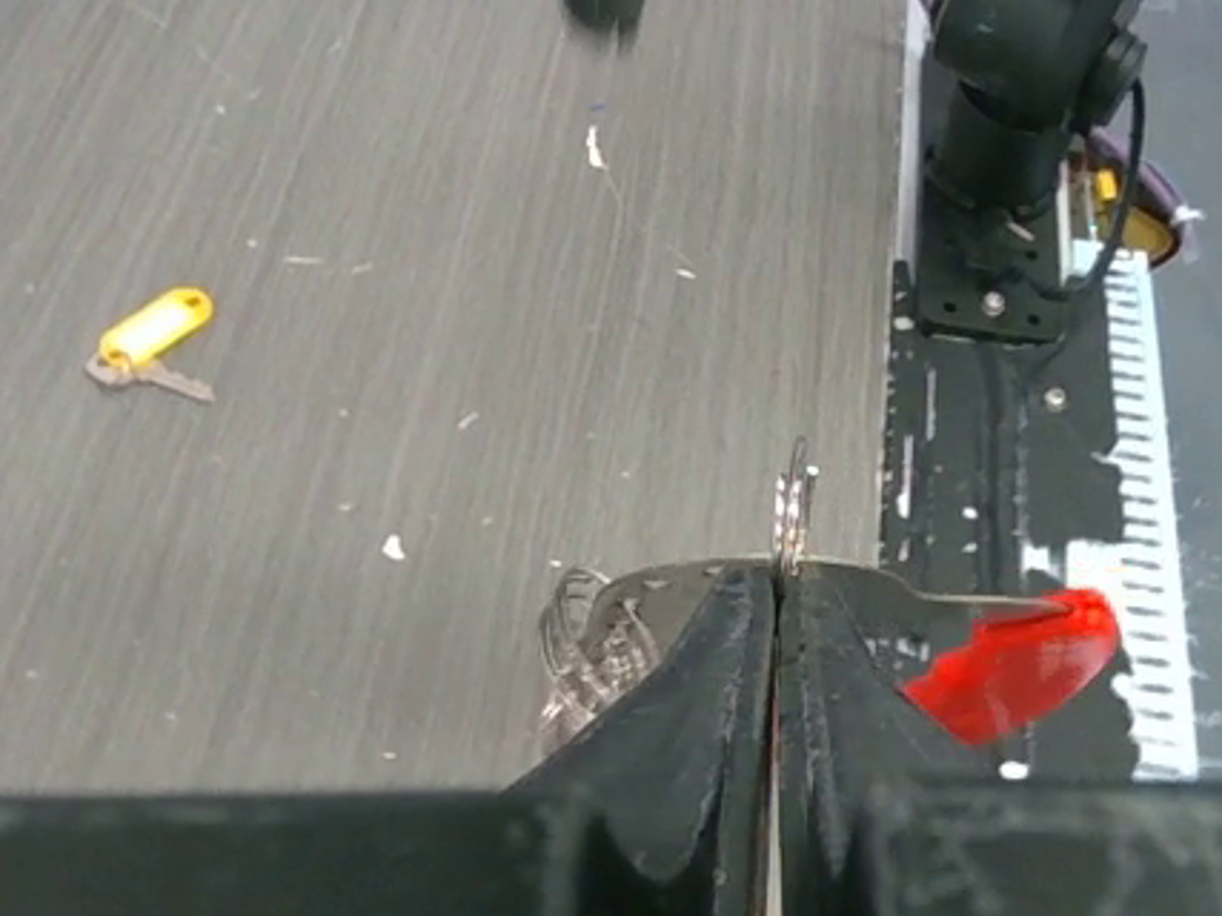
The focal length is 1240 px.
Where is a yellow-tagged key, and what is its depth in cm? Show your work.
Pixel: (178, 313)
Edges: (107, 362), (207, 295)
Size in the image = √((207 − 107)² + (362 − 295)²) = 120 px
True size ≈ 4.8 cm
Distance = focal length × true size / size in the image = 1240 × 4.8 / 120 = 49.6 cm
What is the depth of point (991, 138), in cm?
57.1
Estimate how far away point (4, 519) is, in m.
0.468
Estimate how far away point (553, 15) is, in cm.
66.0
